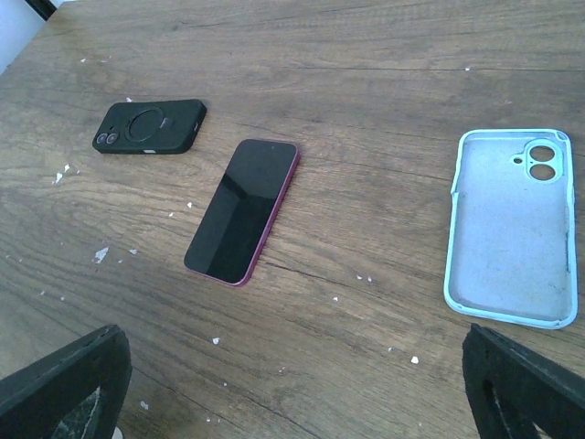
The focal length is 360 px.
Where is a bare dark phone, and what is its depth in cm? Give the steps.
Pixel: (243, 210)
Edge pixels: (212, 277), (272, 140)
Apparent span = sqrt((272 - 212)^2 + (277 - 140)^2) = 150 px
Actual span ≈ 14.6 cm
Distance from the camera = focal length * actual span / apparent span = 360 * 14.6 / 150 = 35.0 cm
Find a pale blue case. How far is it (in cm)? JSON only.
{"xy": [511, 238], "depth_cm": 25.4}
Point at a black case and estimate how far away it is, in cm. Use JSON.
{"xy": [151, 126], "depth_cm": 43.2}
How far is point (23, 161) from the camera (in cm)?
51.2
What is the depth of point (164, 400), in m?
0.286
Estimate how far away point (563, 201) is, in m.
0.253
